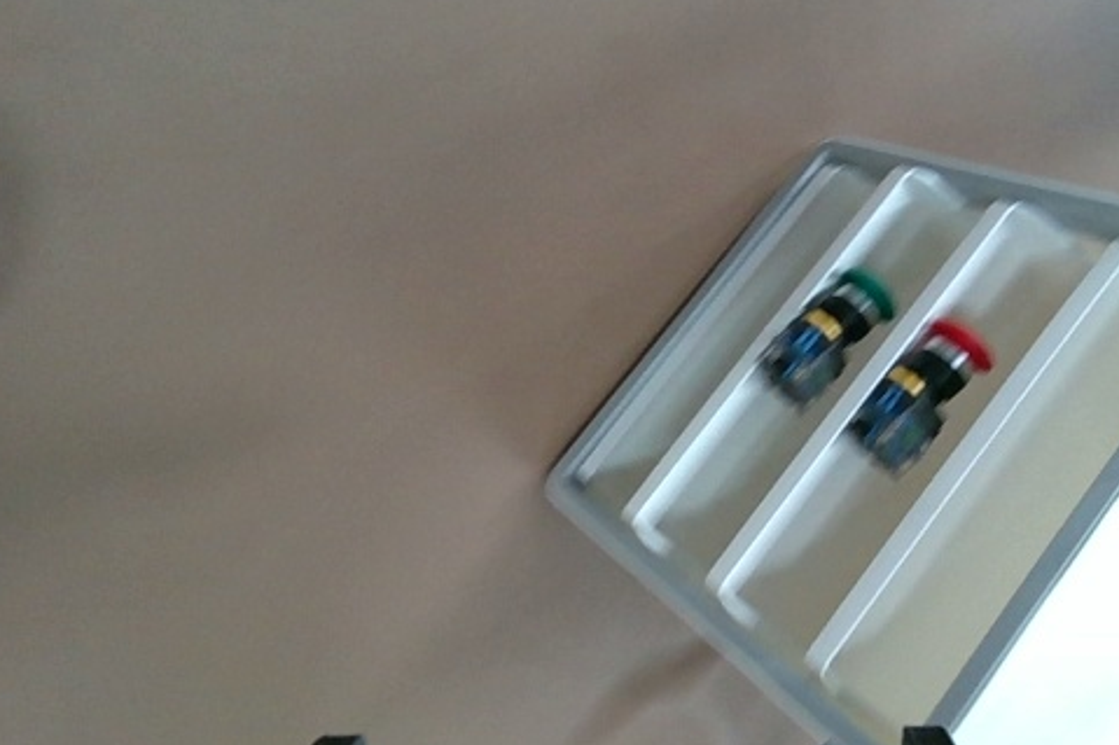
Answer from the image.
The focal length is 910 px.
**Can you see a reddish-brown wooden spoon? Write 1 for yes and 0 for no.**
0

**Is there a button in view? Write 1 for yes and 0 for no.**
1

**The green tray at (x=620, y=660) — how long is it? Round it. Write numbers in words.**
Green tray not visible.

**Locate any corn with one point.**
Not visible.

